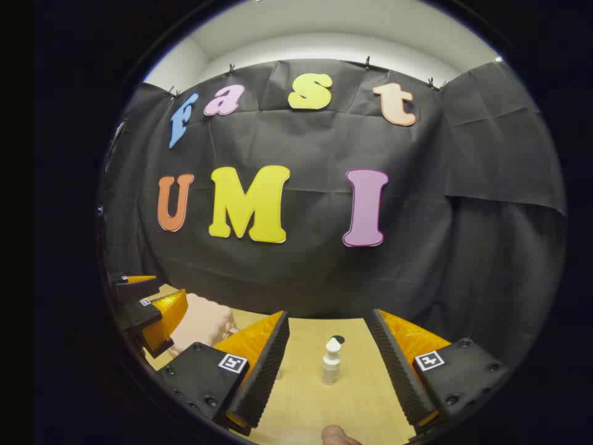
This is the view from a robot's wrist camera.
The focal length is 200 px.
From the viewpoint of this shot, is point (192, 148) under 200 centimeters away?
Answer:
Yes
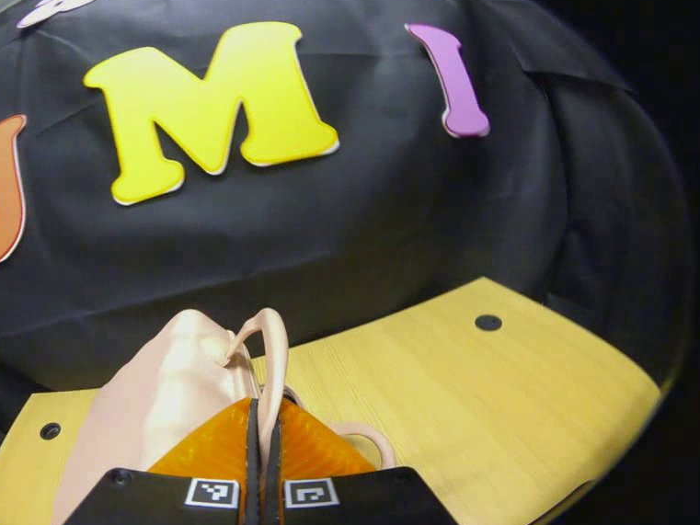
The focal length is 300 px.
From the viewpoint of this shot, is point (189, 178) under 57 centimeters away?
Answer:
Yes
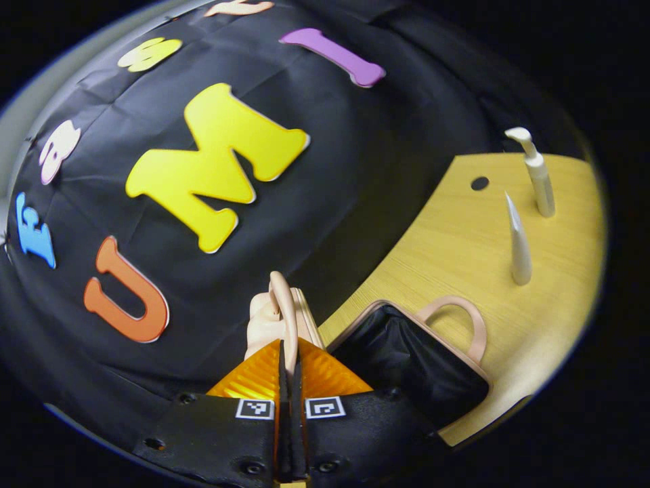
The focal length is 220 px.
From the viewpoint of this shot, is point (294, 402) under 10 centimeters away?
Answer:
Yes
